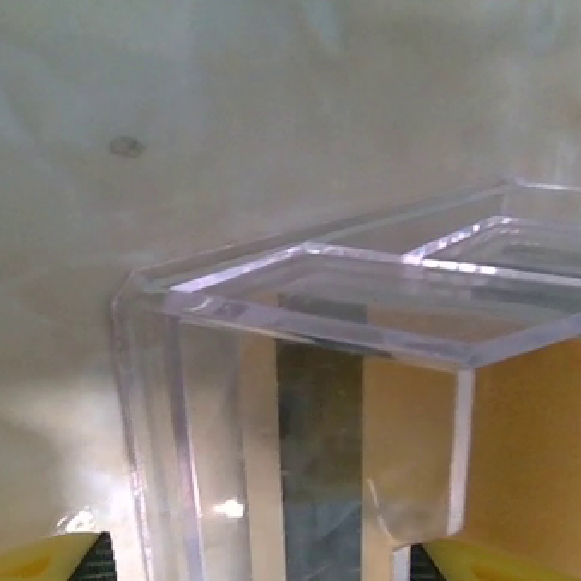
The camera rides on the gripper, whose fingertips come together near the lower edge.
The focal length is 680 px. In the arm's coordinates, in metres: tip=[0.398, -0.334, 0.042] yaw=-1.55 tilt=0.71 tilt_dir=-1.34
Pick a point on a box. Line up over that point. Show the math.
Box: pixel (429, 304)
Where the gripper would land: (166, 495)
Error right in the image ≈ 0.025 m
Error up in the image ≈ 0.035 m
Image right, in the arm's axes = (cos(yaw), sin(yaw)) = (cos(-1.55), sin(-1.55)) = (0.021, -1.000)
Image up, in the arm's axes = (-sin(yaw), cos(yaw)) = (1.000, 0.021)
Move = error right · image right + error up · image up = 0.025 · (0.021, -1.000) + 0.035 · (1.000, 0.021) = (0.036, -0.024) m
Goal = tip + move = (0.398, -0.334) + (0.036, -0.024) = (0.434, -0.358) m
Length of the move = √(0.036² + (-0.024)²) = 0.043 m
Lined up before the move (within 0.02 m)? 0.043 ≥ 0.02, so no
